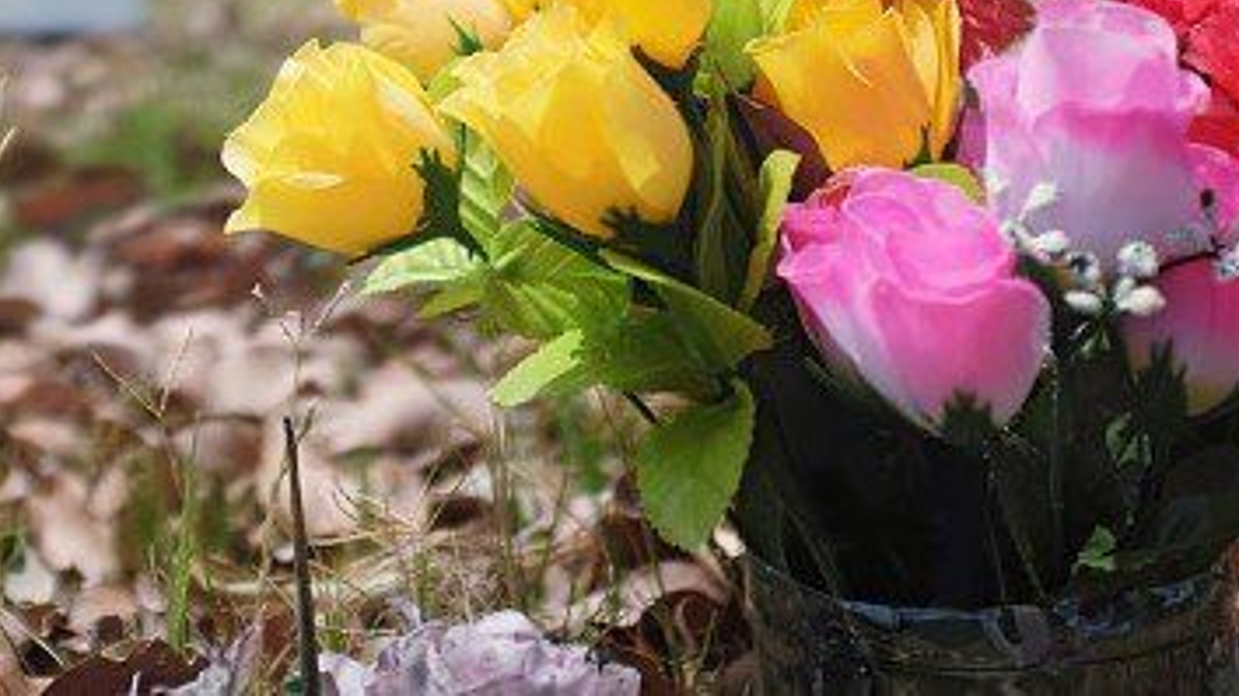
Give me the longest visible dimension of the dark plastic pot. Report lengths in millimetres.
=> Maybe 128 millimetres.
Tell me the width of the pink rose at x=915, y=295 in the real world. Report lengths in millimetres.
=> Close to 74 millimetres.
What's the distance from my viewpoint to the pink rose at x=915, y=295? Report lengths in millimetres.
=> The depth is 910 millimetres.
